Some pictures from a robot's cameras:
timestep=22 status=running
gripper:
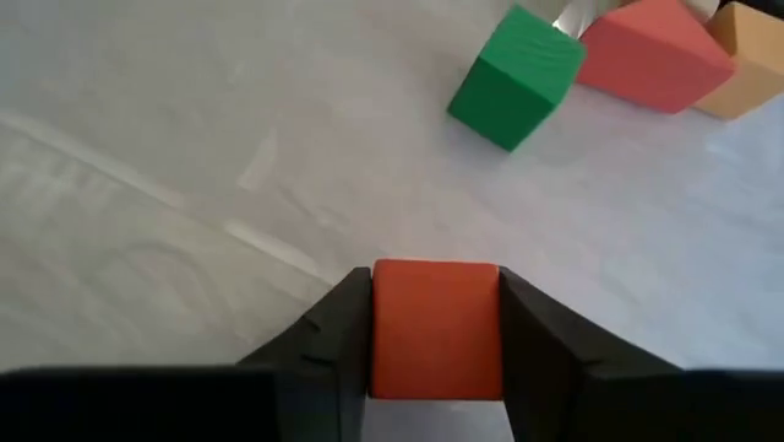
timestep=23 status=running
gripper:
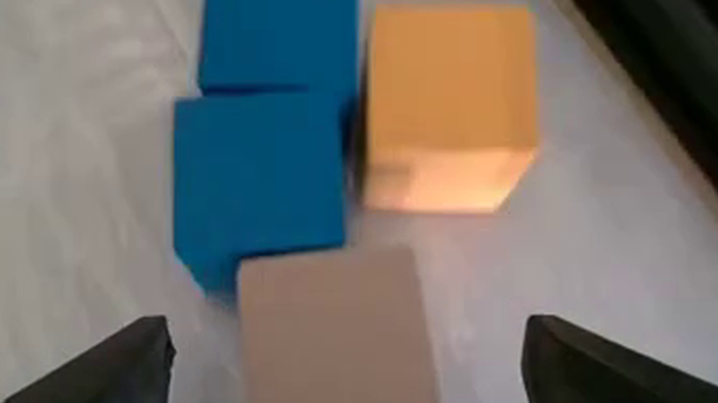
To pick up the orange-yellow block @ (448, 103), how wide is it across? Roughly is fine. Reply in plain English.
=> The width across the orange-yellow block @ (448, 103) works out to 3 cm.
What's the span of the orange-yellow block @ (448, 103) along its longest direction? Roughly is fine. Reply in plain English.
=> End to end, the orange-yellow block @ (448, 103) spans about 4 cm.
